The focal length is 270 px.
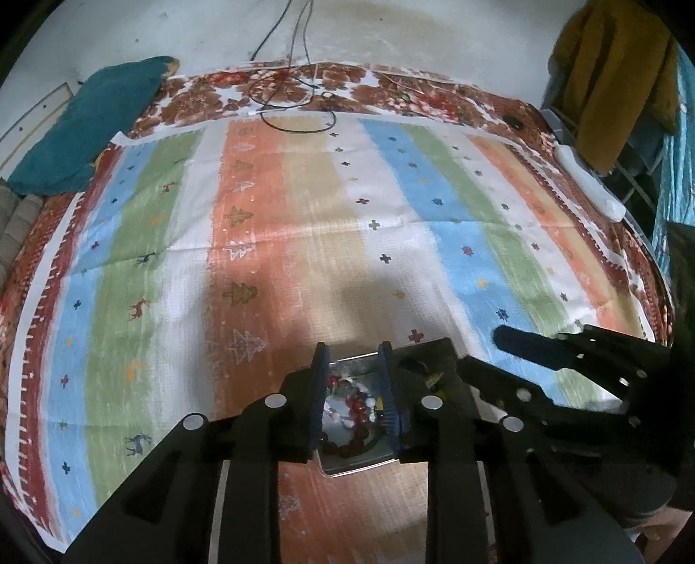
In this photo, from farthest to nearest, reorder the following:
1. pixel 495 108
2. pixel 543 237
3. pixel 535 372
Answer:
pixel 495 108 → pixel 543 237 → pixel 535 372

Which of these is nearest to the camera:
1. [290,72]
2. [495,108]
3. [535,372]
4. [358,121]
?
[535,372]

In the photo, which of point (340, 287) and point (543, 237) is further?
point (543, 237)

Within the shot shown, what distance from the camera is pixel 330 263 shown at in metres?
0.34

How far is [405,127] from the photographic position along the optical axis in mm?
620

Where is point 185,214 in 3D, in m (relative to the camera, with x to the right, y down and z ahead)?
(-0.245, -0.102, 0.350)

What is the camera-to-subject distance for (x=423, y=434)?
0.06 m

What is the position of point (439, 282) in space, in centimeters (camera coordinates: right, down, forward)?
(12.2, 0.1, 34.9)

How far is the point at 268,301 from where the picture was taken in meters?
0.30

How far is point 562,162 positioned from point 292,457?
1.24 metres

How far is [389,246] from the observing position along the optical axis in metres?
0.37

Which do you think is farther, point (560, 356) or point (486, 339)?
point (486, 339)

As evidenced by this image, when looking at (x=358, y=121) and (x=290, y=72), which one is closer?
(x=358, y=121)

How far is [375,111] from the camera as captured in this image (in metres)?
0.65

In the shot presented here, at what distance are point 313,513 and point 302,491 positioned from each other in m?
0.03

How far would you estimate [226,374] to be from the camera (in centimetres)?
23.8

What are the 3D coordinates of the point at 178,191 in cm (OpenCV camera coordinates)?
(-28.6, -15.3, 37.7)

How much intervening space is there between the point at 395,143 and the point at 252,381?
0.56m

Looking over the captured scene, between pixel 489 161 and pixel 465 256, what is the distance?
0.42 m

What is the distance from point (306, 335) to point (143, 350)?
19.3 centimetres

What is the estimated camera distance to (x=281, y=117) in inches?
21.72

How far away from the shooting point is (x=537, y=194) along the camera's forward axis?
1.896 ft

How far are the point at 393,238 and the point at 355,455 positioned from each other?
28.3cm
